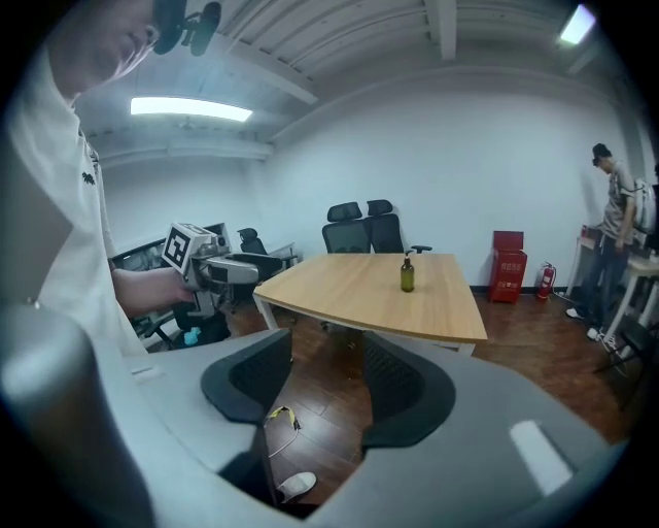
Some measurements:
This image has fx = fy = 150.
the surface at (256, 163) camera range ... 179.4 cm
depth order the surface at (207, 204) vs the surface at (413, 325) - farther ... The surface at (207, 204)
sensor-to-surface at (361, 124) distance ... 115.3 cm
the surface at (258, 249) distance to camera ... 127.1 cm
